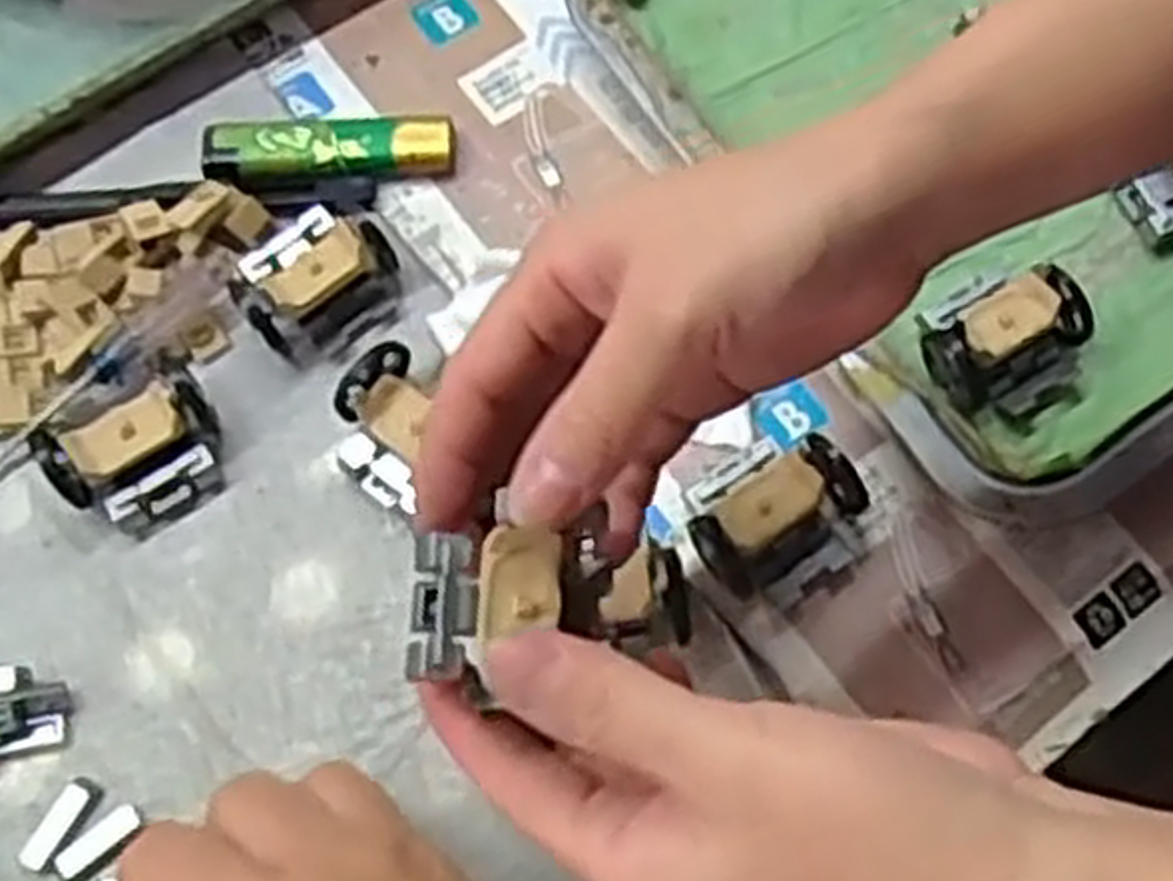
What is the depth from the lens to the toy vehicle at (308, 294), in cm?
45.3
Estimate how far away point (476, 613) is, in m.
0.31
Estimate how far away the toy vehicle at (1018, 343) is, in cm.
43.8
